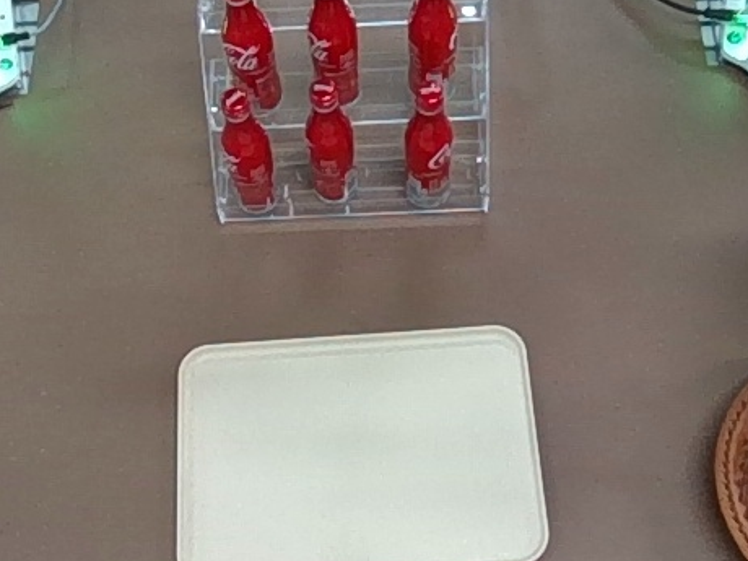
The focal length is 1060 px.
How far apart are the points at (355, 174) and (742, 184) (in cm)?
44.8
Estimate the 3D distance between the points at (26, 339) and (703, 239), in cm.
77.2
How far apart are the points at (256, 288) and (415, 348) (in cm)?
19.7
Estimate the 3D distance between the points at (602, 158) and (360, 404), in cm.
41.7
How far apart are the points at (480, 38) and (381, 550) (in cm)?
64.3
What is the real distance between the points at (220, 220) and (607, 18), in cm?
54.7
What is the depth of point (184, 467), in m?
1.120
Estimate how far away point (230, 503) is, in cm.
110.5
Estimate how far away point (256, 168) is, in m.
1.161
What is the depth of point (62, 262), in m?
1.229
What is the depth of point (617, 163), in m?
1.237
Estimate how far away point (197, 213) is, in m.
1.241
